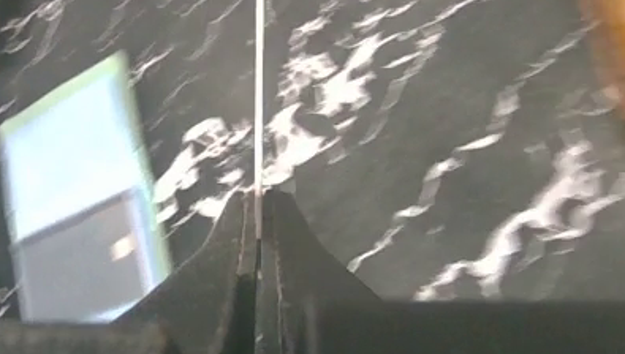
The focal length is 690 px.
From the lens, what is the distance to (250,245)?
107 millimetres

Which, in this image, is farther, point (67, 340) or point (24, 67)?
point (24, 67)

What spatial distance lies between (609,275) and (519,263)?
0.101 feet

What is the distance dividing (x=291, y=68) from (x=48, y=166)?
155 mm

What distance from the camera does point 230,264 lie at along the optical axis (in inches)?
3.87

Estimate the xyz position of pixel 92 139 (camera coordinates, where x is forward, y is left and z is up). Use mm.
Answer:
(362, 119, 20)

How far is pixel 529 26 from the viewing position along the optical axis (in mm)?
272

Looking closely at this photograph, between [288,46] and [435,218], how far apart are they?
10.8cm

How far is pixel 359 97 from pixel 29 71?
0.225 m

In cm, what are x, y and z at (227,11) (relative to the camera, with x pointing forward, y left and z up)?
(34.3, 4.4, 8.4)

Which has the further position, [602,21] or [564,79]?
[564,79]

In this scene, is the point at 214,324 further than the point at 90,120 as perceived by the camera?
No

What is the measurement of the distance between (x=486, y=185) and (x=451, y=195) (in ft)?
0.047

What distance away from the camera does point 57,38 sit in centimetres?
40.1

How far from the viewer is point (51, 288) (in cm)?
36.8

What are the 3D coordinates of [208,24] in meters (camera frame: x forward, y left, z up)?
(0.348, 0.054, 0.079)

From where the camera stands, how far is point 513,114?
0.272 m

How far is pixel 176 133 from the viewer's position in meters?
0.349

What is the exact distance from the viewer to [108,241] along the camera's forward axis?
34.9 cm

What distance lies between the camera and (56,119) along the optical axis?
380mm

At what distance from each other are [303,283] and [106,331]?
0.191ft

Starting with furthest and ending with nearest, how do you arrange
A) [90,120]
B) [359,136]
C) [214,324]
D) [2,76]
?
[2,76]
[90,120]
[359,136]
[214,324]

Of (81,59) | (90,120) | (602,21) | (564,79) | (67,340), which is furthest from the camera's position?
(81,59)
